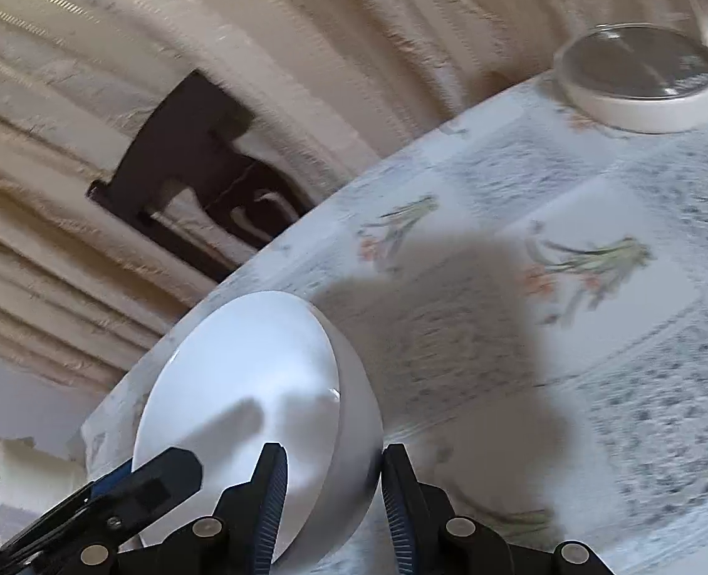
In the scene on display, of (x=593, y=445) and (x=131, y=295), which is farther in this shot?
(x=131, y=295)

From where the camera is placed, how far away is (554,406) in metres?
0.16

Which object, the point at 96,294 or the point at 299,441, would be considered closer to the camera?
the point at 299,441

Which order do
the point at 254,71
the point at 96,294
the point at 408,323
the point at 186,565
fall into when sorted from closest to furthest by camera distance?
1. the point at 186,565
2. the point at 408,323
3. the point at 254,71
4. the point at 96,294

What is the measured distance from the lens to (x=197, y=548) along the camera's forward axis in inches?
2.30

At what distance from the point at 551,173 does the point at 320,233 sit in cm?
21.4

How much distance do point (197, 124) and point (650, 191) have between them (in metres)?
0.59

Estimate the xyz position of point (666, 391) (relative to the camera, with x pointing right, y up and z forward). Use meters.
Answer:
(0.143, -0.039, 0.128)

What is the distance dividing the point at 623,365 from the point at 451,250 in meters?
0.14

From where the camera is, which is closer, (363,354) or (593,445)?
(593,445)

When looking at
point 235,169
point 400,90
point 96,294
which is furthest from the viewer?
point 96,294

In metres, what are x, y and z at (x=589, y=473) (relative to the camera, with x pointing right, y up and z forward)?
(0.106, -0.077, 0.133)

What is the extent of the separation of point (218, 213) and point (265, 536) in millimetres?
669

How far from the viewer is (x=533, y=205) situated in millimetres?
234

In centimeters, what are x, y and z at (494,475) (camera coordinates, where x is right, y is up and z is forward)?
(6.9, -8.7, 16.0)

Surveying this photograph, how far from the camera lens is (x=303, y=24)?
375 mm

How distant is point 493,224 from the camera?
24.7cm

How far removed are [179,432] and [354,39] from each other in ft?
1.61

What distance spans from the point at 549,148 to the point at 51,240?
81.3 cm

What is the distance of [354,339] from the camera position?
0.27 metres

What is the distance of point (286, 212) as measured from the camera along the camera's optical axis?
68.1cm

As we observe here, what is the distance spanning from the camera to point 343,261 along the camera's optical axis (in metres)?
0.33

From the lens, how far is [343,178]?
544 mm
